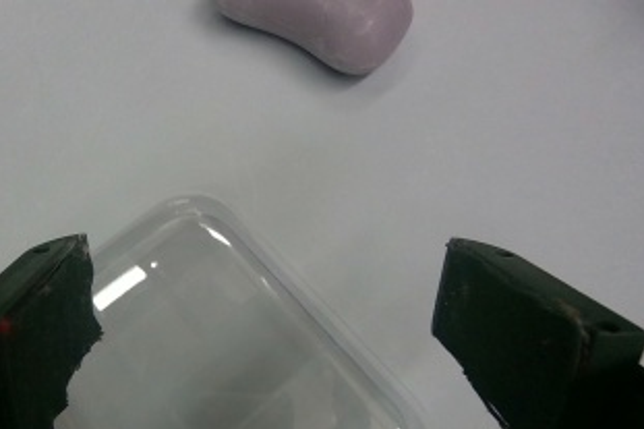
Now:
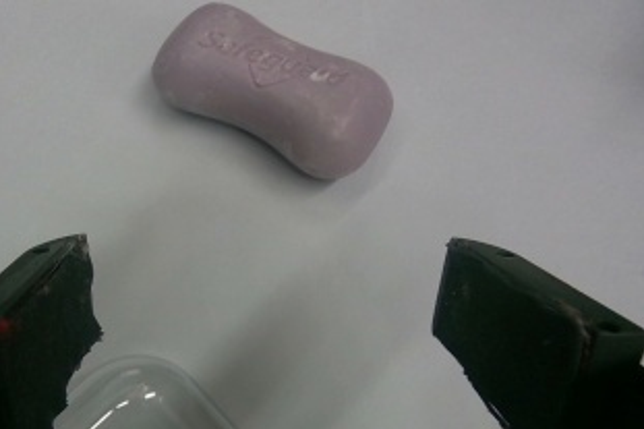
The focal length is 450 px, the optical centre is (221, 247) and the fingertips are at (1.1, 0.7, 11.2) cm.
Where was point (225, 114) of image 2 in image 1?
[267, 18]
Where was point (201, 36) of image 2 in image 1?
out of view
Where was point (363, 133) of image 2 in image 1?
[387, 29]
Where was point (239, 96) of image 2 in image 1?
[280, 0]
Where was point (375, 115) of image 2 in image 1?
[399, 14]
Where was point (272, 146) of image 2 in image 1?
[305, 48]
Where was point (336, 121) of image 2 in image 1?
[364, 17]
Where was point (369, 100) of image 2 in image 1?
[392, 2]
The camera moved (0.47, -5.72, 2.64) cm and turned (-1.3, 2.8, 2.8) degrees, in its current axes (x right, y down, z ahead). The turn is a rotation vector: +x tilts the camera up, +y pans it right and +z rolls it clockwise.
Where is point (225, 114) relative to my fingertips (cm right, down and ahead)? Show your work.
Match in image 1: (267, 18)
Lens distortion: small
Corrected for the turn = (267, 18) rotated by (1.3, -2.8, -2.8) degrees = (234, 4)
Parallax in y = 4 - 114 = -110 px
Pixels from centre = 4 - 247 = -243 px
Depth = (focal length × move down - pixels from centre × move ahead) / parallax = (450 × (-5.72) - (-243) × 2.64) / (-110) = (-2574 - (-641.52)) / (-110) = -1932.48 / (-110) = 17.6 cm
Right of the camera = (x - centre x) × depth / focal length = (225 - 221) × 17.6 / 450 = 0.2 cm
Down from the camera = (y - centre y) × depth / focal length = (114 - 247) × 17.6 / 450 = -5.2 cm
From the fingertips = (right, down, depth) - fingertips = (0.2, -5.2, 17.6) - (1.1, 0.7, 11.2) = (-0.9, -5.9, 6.4) cm
Between the fingers? no
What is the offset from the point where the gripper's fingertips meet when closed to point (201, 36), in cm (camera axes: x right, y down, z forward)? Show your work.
Match in image 1: out of view, so can't triangulate
Estimated depth ≈ 17.2 cm
Right of the camera = (x - centre x) × depth / focal length = (201 - 221) × 17.2 / 450 = -0.8 cm
Down from the camera = (y - centre y) × depth / focal length = (36 - 247) × 17.2 / 450 = -8.1 cm
From the fingertips = (right, down, depth) - fingertips = (-0.8, -8.1, 17.2) - (1.1, 0.7, 11.2) = (-1.9, -8.8, 6.0) cm
Between the fingers? no
